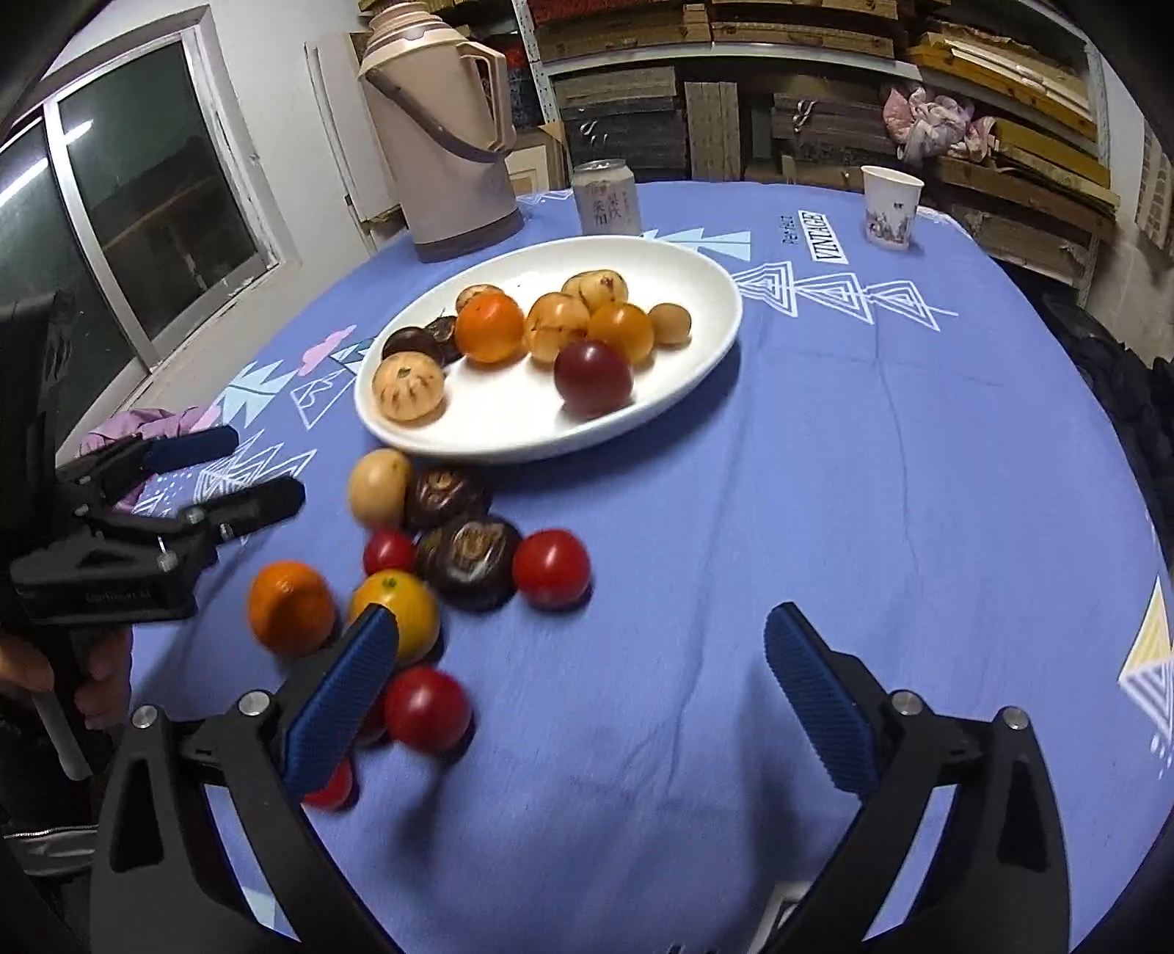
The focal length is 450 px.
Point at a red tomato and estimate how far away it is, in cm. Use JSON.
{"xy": [552, 564], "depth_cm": 16.3}
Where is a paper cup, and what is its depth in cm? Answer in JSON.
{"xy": [890, 194], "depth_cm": 30.3}
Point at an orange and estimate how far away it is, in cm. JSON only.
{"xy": [291, 604], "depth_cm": 16.1}
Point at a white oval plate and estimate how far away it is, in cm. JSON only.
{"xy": [503, 415], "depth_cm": 25.4}
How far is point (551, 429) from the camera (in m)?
0.236
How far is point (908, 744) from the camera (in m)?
0.052
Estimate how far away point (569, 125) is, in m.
1.124
